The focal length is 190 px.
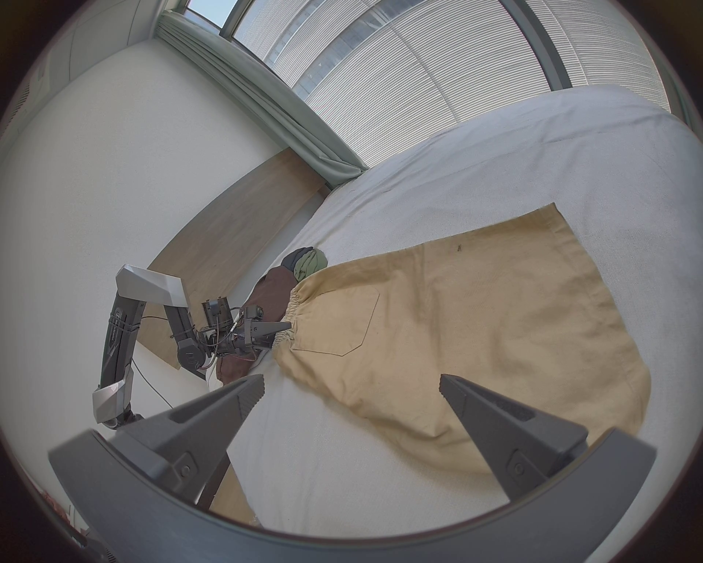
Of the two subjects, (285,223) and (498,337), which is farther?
(285,223)

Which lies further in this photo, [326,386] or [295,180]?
[295,180]

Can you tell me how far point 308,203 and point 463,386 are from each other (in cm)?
134.8

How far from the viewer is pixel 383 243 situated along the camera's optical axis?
389 mm

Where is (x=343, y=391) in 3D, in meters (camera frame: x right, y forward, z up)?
(-0.007, 0.183, -0.114)

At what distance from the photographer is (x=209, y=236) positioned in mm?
816

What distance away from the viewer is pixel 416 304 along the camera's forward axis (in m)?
0.233

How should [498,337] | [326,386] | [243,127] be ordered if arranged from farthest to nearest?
[243,127] → [326,386] → [498,337]

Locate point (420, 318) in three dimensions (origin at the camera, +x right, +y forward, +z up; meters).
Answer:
(0.084, 0.218, -0.043)

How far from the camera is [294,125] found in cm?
98.0

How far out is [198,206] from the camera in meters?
0.805

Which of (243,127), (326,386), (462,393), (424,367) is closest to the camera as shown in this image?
(462,393)

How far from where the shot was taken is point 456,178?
14.38 inches

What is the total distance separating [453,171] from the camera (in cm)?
39.6

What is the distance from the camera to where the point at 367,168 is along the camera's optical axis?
1162 mm

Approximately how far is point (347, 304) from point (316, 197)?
47.24 inches

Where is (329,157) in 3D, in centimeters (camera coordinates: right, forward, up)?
(-14.0, 112.5, 82.9)

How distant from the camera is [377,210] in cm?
52.8

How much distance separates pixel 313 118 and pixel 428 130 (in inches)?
27.65

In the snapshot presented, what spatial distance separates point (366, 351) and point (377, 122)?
4.249ft

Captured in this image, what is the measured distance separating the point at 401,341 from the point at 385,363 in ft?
0.116

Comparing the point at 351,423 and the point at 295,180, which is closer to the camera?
the point at 351,423

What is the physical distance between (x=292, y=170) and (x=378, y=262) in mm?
1232
